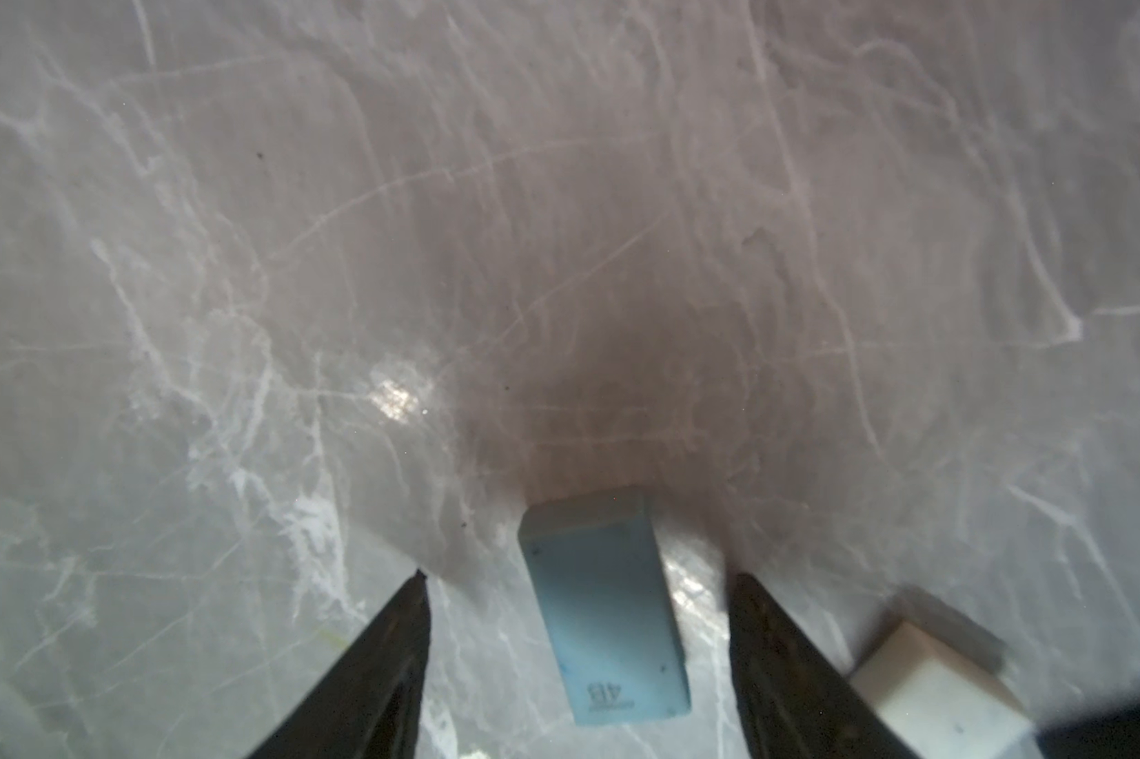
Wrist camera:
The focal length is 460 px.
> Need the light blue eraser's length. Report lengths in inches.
1.8 in.
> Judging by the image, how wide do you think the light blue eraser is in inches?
1.0 in.
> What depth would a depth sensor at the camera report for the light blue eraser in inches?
3.5 in.
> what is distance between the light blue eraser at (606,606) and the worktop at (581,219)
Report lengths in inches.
2.7 in.
